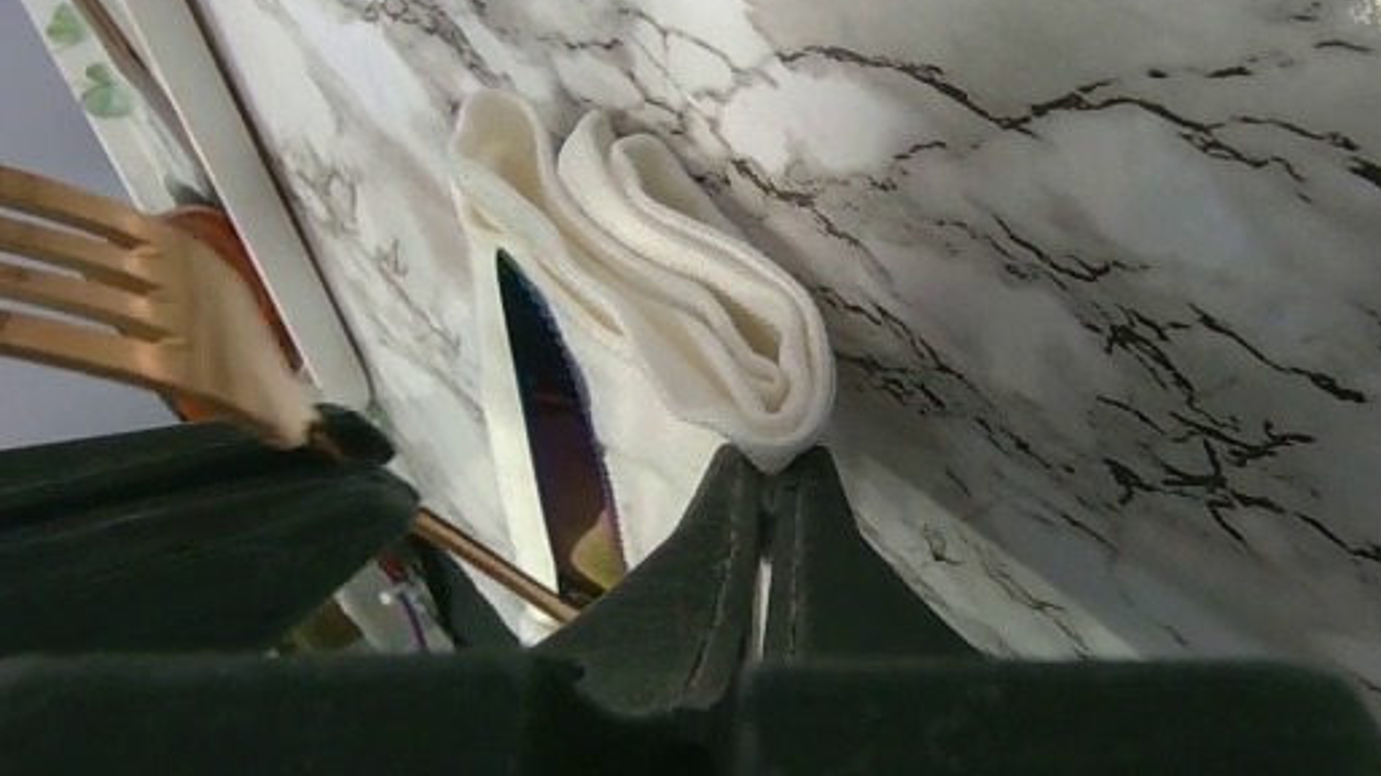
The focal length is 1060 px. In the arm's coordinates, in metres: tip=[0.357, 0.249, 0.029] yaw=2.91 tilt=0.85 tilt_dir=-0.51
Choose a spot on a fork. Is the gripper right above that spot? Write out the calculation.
Fork: at (162, 318)
Where the gripper would land: (845, 428)
Gap right in the image ≈ -0.022 m
Gap up in the image ≈ 0.045 m
Image right, in the arm's axes = (cos(yaw), sin(yaw)) = (cos(2.91), sin(2.91)) = (-0.973, 0.230)
Image up, in the arm's axes = (-sin(yaw), cos(yaw)) = (-0.230, -0.973)
Move = gap right × image right + gap up × image up = -0.022 × (-0.973, 0.230) + 0.045 × (-0.230, -0.973) = (0.011, -0.049) m
Target = tip + move = (0.357, 0.249) + (0.011, -0.049) = (0.368, 0.200) m
Distance to move = √(0.011² + (-0.049)²) = 0.050 m
Lined up (within 0.02 m)? 0.050 ≥ 0.02, so no
